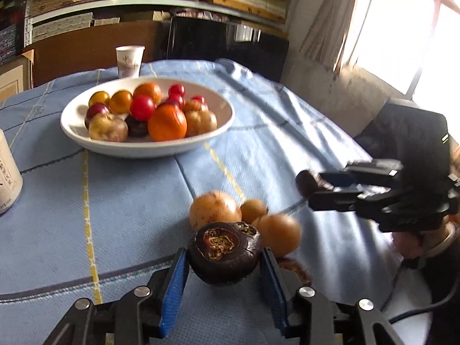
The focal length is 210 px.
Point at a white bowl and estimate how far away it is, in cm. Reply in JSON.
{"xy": [120, 147], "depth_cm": 17.5}
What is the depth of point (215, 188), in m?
0.219
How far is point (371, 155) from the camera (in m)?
0.990
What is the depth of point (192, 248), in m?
0.114
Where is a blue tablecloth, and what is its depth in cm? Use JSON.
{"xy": [93, 216], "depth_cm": 16.2}
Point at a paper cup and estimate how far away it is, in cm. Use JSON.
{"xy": [129, 61], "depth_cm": 36.4}
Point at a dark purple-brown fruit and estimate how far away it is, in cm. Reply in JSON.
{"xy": [224, 255], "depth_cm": 10.8}
